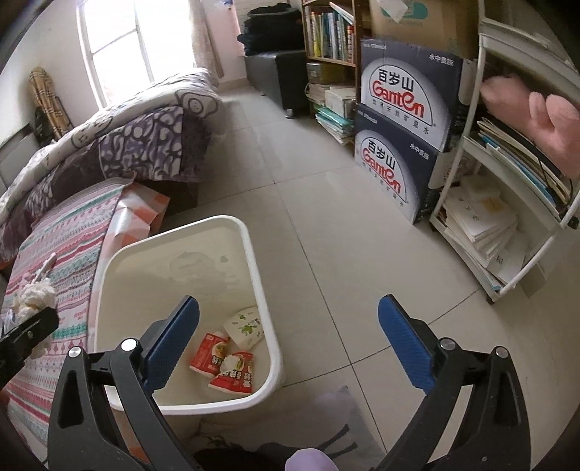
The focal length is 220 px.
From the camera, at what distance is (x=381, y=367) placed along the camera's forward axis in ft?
1.195

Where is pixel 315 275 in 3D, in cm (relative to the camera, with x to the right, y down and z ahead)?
(6.0, 9.0, 51.9)

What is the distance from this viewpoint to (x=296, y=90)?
0.999m

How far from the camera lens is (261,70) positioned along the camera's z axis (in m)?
1.188

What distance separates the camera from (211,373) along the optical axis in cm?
34.7

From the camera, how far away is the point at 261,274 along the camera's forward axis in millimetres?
534

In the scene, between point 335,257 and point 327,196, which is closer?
point 335,257

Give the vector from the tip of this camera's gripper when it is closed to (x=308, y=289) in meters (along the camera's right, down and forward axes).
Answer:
(0.041, 0.081, 0.369)

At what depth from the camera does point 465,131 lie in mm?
329

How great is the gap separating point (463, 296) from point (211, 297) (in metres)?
0.583

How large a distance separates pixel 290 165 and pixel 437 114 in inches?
22.27

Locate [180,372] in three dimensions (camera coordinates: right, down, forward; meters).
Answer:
(-0.208, 0.257, 0.329)

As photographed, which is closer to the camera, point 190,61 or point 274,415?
point 274,415

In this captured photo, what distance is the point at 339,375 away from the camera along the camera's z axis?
36.7 centimetres

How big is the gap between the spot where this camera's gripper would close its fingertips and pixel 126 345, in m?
0.094

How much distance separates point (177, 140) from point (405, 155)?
1.991 feet

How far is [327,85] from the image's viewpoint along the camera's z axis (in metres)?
0.849

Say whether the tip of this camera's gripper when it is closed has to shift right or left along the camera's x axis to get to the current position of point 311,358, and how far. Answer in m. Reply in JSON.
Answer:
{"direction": "right", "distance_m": 0.041}

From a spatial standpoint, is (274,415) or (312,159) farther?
(312,159)

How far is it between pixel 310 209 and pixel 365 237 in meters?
0.185

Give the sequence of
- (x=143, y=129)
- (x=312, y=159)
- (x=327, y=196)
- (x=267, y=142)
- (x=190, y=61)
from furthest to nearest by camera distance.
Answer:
(x=190, y=61)
(x=267, y=142)
(x=312, y=159)
(x=327, y=196)
(x=143, y=129)

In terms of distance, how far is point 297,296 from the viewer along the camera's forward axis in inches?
19.21

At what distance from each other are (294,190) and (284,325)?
0.437m

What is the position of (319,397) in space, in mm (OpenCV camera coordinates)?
(53, 288, 324)

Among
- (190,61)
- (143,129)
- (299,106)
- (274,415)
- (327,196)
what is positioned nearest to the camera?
(274,415)

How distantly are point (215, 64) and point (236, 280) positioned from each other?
2.446 metres

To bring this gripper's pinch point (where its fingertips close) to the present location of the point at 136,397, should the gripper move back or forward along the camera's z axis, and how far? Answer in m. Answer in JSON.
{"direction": "back", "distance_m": 0.090}
